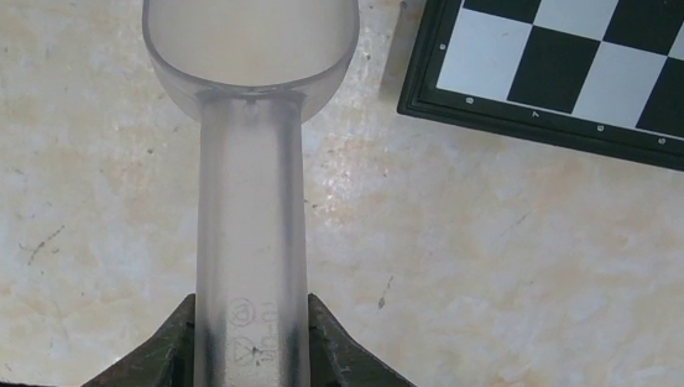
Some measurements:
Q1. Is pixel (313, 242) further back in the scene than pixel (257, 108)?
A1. yes

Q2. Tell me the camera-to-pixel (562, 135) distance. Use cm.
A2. 29 cm

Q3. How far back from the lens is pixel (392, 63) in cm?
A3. 28 cm

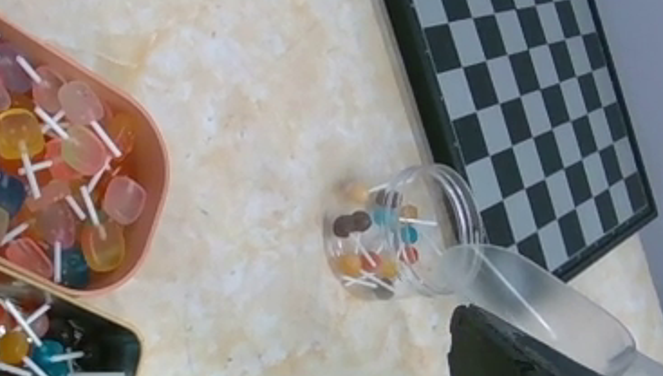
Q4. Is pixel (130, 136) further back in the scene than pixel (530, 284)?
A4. no

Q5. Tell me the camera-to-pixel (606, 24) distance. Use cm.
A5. 85 cm

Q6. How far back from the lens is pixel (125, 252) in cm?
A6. 36 cm

